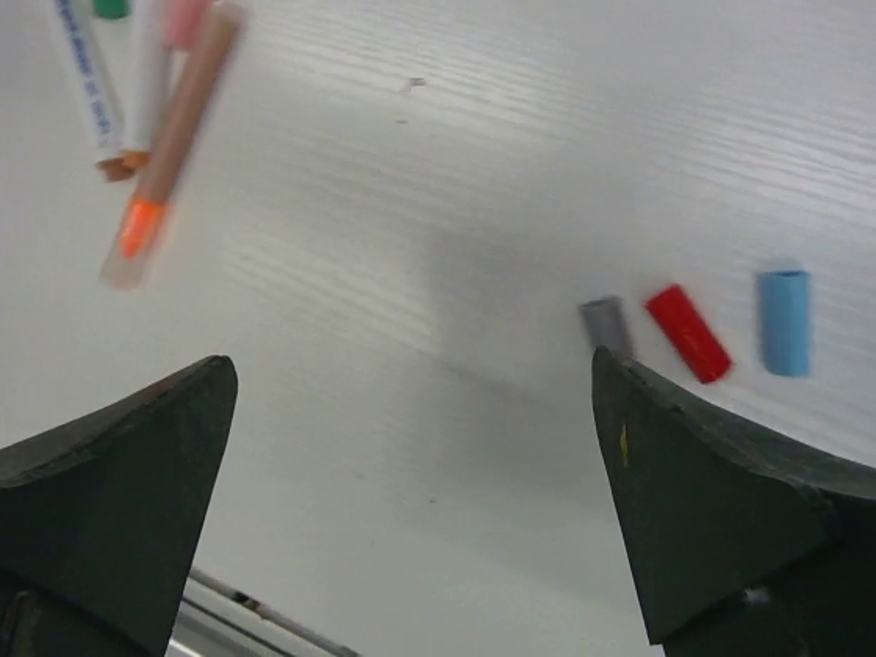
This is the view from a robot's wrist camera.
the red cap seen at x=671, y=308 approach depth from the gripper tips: 3.3 cm
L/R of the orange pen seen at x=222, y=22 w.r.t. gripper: left
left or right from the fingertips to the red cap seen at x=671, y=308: right
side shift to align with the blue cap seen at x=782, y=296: 10.5 cm right
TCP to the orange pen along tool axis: 12.9 cm
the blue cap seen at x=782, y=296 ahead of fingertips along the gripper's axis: 2.8 cm
